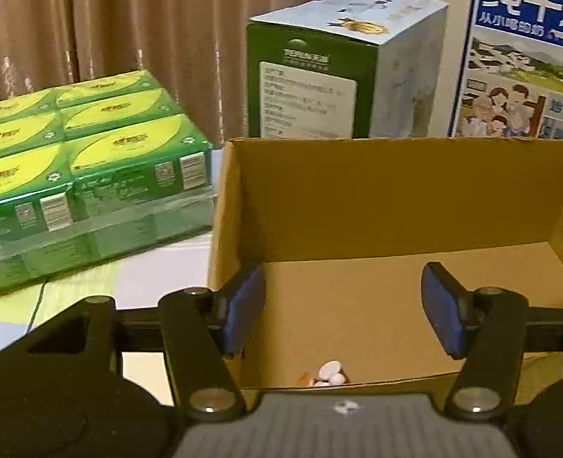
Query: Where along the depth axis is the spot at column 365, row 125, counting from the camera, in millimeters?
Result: 358 millimeters
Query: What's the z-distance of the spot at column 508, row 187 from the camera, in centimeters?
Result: 37.3 centimeters
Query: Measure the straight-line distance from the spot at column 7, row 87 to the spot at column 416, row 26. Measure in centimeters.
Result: 136.3 centimeters
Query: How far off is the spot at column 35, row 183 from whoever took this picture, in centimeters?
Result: 34.1 centimeters
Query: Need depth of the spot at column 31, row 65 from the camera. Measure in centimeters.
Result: 121.3 centimeters
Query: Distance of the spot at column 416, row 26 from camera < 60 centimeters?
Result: Yes
